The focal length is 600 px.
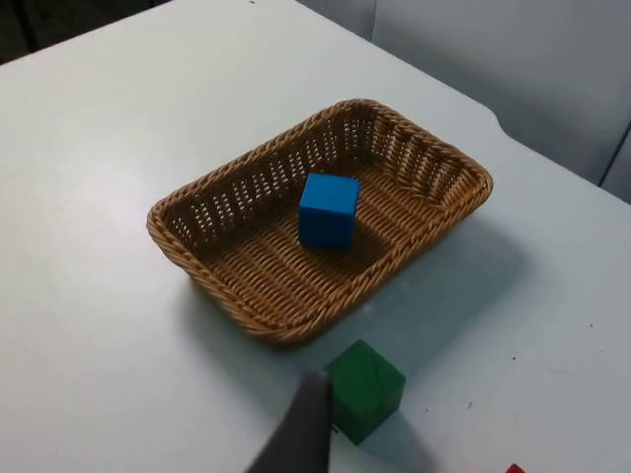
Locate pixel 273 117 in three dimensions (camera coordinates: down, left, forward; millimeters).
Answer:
(-170, 51, 750)

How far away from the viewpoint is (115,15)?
2307 mm

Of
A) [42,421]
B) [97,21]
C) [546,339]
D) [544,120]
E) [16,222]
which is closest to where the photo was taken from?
[42,421]

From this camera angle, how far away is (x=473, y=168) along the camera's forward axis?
1.961ft

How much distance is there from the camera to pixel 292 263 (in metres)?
0.580

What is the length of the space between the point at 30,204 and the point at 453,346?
0.449 metres

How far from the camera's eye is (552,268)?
606 mm

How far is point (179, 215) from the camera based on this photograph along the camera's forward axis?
555mm

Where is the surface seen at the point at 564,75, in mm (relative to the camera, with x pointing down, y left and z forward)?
(-215, -300, 728)

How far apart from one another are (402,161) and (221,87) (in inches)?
10.94

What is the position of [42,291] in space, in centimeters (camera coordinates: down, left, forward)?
(3.4, 24.9, 55.7)

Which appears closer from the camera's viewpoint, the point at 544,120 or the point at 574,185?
the point at 574,185

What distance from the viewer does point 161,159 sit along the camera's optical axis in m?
0.687

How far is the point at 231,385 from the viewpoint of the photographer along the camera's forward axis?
1.644ft

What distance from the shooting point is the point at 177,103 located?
0.757 metres

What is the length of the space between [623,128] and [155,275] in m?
0.552

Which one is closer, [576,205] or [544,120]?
[576,205]

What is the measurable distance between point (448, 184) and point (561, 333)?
18.4 cm

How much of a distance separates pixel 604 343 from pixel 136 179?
0.499 meters

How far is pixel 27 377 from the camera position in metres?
0.498

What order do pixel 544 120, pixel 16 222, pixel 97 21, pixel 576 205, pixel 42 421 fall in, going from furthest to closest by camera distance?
pixel 97 21
pixel 544 120
pixel 576 205
pixel 16 222
pixel 42 421

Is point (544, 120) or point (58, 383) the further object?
point (544, 120)

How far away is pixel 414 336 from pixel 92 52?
1.952 ft
